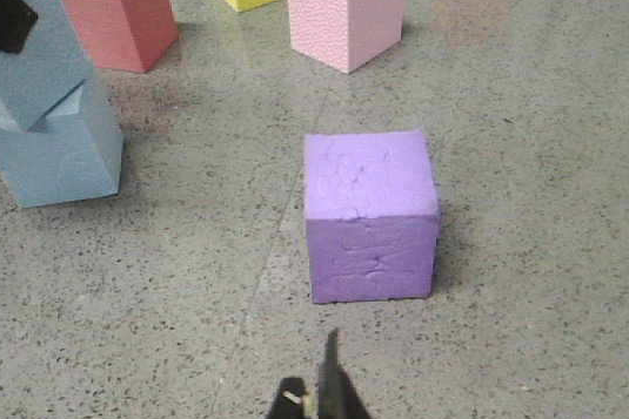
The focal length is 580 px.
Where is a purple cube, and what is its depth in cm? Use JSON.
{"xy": [373, 207], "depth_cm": 25.0}
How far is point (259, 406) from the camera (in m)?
0.256
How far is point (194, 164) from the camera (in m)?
0.372
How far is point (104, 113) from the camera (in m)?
0.357
